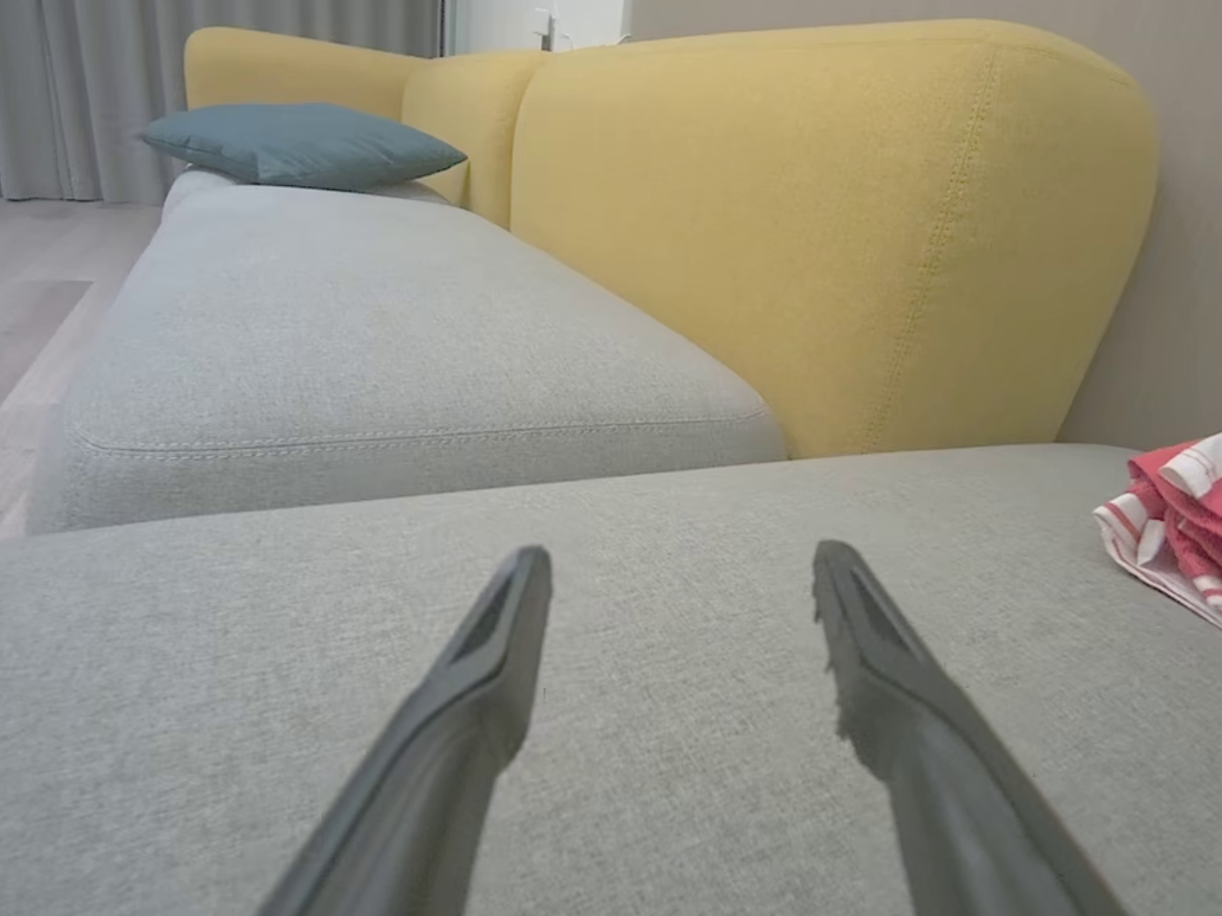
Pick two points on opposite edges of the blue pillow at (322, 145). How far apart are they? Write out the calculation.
Physical span ~ 64.2 cm
Endpoints: (143, 133), (464, 155)
Apparent span = sqrt((464 - 143)**2 + (155 - 133)**2) = 322 px
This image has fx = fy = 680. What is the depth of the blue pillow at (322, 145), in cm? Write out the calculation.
Distance = focal length * physical span / apparent span = 680 * 64.2 / 322 = 135.6 cm
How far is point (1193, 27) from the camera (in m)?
0.613
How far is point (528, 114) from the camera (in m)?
1.270
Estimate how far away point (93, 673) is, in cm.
18.4
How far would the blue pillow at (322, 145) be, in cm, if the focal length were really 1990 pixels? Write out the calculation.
Distance = focal length * physical span / apparent span = 1990 * 64.2 / 322 = 396.8 cm
